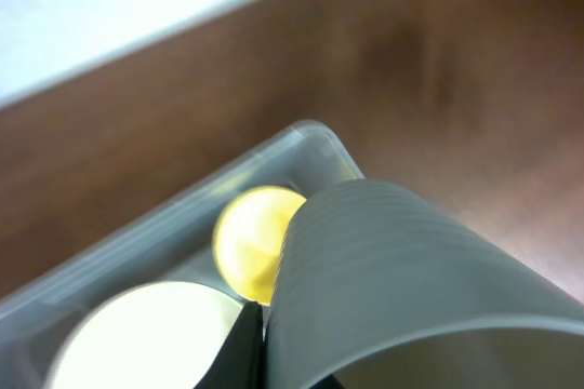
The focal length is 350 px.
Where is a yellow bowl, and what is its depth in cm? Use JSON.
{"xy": [253, 222], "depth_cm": 40.3}
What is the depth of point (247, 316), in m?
0.083
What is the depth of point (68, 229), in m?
0.400
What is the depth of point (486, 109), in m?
0.527
